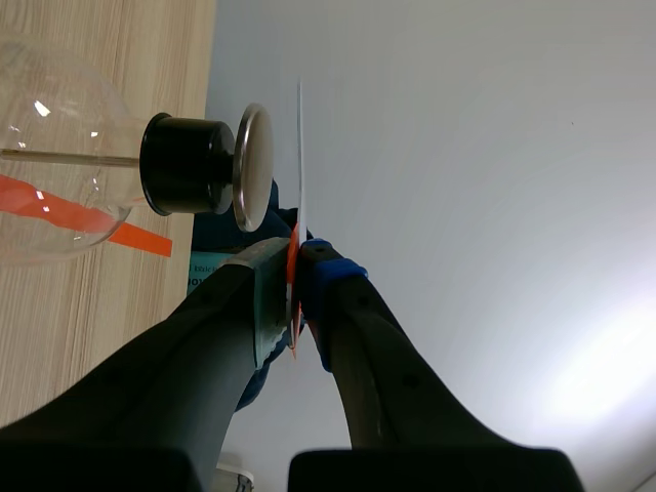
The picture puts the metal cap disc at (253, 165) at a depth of fifteen centimetres.
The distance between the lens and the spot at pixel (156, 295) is forty-two centimetres.
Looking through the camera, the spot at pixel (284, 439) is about one hundred seventy-seven centimetres away.
